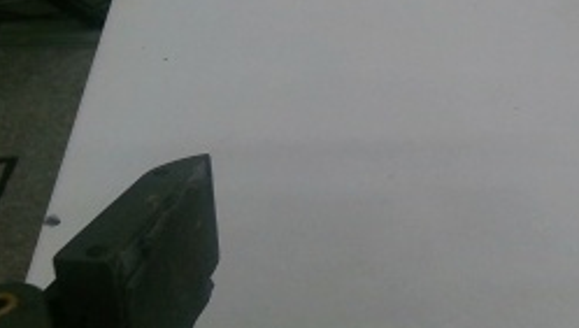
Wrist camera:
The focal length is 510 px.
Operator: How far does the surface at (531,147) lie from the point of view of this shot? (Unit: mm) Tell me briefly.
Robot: Along the camera's viewing axis, the surface at (531,147) is 169 millimetres out.
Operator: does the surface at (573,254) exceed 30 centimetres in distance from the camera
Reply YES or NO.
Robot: NO
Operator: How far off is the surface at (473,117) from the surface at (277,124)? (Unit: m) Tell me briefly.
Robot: Measured point to point, the surface at (277,124) and the surface at (473,117) are 0.071 metres apart.
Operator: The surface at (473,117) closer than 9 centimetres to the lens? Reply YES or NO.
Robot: NO
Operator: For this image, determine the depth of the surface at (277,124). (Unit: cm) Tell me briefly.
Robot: The surface at (277,124) sits 18.0 centimetres from the camera.
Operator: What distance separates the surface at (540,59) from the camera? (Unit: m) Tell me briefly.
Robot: The distance from the camera to the surface at (540,59) is 0.198 metres.
